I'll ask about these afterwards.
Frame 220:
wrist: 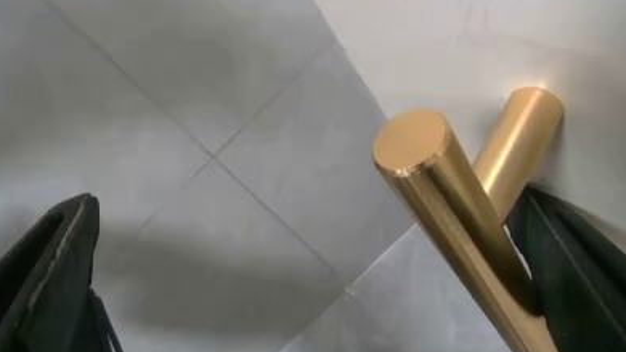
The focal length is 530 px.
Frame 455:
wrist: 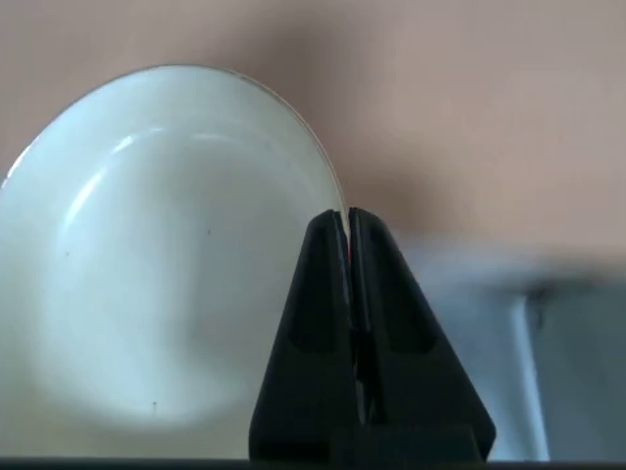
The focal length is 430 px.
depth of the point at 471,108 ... 219 mm.
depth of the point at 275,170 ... 161 mm.
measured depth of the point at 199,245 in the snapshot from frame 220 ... 728 mm.
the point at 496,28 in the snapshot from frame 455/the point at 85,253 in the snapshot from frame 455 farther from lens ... The point at 496,28 in the snapshot from frame 455.
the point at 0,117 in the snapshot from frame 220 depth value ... 523 mm.
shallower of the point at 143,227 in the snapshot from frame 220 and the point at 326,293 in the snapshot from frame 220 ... The point at 143,227 in the snapshot from frame 220.
